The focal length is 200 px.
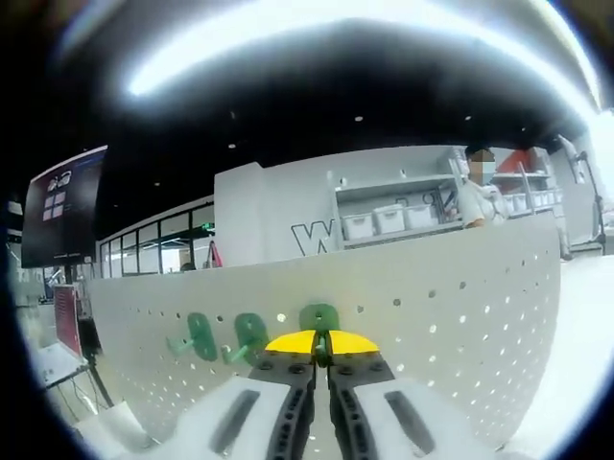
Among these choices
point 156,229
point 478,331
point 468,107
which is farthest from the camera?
point 156,229

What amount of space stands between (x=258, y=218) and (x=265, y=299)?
2.63 meters

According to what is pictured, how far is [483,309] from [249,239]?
2684 millimetres

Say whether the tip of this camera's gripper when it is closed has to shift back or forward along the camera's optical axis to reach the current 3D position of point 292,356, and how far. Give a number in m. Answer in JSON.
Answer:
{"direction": "back", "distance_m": 0.052}

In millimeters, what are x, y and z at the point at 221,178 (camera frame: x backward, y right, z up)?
(-2763, -1501, 867)

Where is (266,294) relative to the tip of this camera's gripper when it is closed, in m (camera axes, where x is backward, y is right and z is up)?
(-0.003, -0.047, 0.015)

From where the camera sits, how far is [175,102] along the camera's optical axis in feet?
4.33

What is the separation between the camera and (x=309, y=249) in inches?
104.33

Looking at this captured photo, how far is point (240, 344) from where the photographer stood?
0.13 meters

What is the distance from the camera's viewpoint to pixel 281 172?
282.9 cm

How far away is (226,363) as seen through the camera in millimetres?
128

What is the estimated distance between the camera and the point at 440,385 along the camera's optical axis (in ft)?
0.35

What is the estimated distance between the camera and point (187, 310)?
0.14 meters

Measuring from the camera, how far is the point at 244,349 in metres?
0.13

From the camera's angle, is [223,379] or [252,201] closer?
[223,379]

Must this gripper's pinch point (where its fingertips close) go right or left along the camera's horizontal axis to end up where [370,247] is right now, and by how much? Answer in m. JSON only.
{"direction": "right", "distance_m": 0.022}

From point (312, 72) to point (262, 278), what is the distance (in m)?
2.02

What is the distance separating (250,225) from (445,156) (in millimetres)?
2936

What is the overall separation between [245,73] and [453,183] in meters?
2.73

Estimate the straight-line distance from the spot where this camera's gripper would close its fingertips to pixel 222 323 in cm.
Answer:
8.7

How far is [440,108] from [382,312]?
2908mm

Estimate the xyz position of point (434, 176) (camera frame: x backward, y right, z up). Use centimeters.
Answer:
(-205.7, 135.4, 69.2)

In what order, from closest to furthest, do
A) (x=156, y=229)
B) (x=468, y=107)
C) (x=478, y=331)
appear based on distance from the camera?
(x=478, y=331) → (x=468, y=107) → (x=156, y=229)

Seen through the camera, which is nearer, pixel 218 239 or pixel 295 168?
pixel 218 239

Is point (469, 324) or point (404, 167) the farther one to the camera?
point (404, 167)

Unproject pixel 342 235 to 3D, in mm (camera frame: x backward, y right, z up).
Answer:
(-2010, 225, 0)

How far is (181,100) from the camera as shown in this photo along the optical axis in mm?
1337
